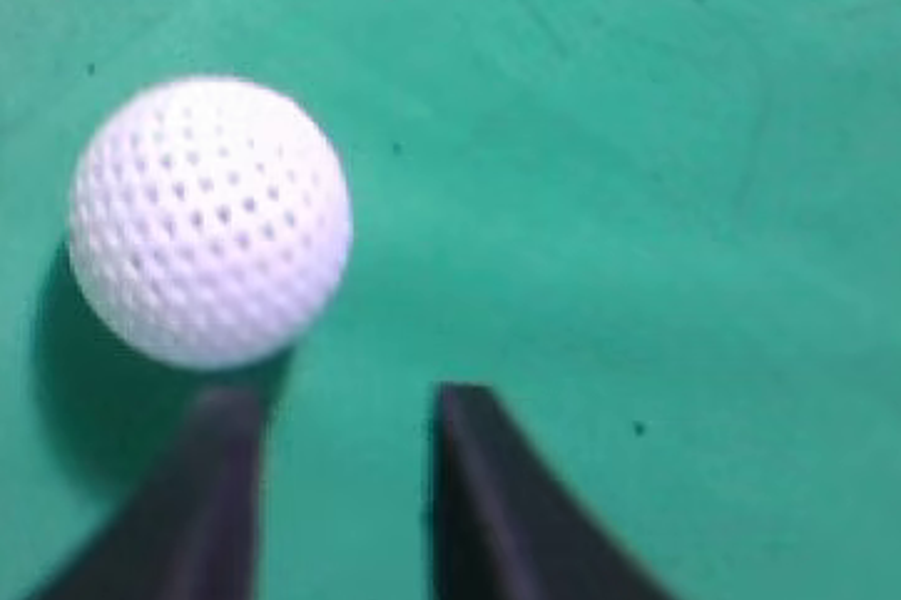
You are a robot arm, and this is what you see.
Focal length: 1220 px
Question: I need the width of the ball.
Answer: From the image, the width of the ball is estimated at 1.5 inches.

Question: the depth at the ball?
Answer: The depth of the ball is 6.0 inches.

